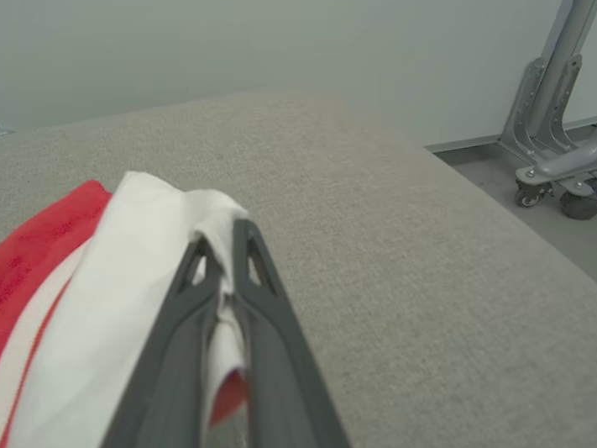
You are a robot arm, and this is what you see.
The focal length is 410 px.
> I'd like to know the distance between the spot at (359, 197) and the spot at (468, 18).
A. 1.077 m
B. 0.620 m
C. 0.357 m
B.
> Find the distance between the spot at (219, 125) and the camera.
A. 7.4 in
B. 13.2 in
B.
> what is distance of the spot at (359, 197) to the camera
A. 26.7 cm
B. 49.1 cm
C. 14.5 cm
A.
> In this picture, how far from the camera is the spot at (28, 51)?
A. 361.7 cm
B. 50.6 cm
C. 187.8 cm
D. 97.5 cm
B.
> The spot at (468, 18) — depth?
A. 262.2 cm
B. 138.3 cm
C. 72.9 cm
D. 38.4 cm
C.
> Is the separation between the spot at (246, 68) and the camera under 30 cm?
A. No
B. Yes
A.
